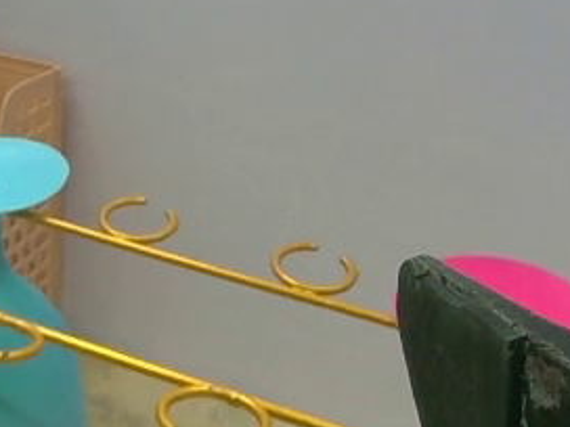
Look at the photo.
Depth-wise, the point at (380, 191) exceeds the point at (49, 390) by 260 mm.
The estimated distance from the point at (315, 258) to the point at (556, 281) is 384 mm.
In the real scene, the point at (357, 216) and the point at (49, 390) are separated by 338 mm, point to point.
Along the camera's viewing axis, the point at (357, 216) is 681 mm out.
From the look of it, the point at (315, 258) is 708 mm from the camera.
